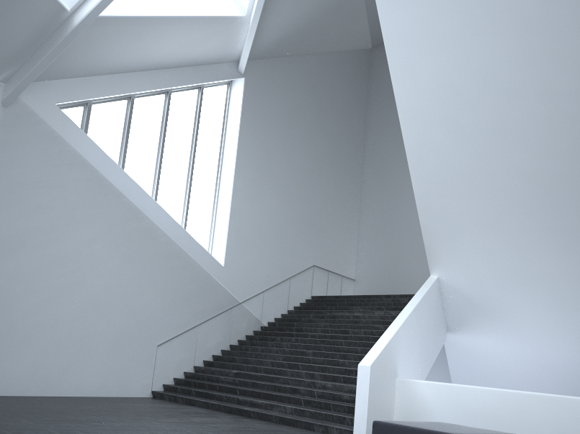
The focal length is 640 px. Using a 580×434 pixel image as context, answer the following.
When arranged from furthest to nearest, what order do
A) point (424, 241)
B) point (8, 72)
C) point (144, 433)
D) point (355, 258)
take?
point (355, 258) > point (424, 241) > point (8, 72) > point (144, 433)

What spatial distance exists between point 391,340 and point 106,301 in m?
6.61

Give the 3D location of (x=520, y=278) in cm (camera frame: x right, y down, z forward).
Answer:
(511, 136, 1428)

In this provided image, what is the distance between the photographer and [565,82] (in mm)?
10410

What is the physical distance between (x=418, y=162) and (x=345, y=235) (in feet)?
36.4

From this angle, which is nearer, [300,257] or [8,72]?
[8,72]

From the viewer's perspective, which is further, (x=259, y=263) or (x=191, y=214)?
(x=259, y=263)

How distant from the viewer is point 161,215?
16.3 meters

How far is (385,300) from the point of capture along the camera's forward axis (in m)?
19.7

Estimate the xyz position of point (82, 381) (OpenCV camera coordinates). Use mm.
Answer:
(-4574, 3620, 13862)

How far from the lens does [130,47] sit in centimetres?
1438

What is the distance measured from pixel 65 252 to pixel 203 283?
4.75 metres

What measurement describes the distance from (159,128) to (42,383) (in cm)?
736

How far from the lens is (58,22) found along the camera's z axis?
457 inches

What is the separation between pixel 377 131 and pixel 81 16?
16.7 m

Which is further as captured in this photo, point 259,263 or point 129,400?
point 259,263

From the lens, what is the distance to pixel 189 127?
1827 centimetres

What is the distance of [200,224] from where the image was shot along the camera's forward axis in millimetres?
18505

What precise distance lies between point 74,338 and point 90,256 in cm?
184

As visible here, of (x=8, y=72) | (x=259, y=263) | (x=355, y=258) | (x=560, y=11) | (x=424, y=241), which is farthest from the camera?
(x=355, y=258)

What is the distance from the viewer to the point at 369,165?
86.7ft

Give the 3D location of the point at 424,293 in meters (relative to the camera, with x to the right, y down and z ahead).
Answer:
(3.16, 1.80, 15.10)

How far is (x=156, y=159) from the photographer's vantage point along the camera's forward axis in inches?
669
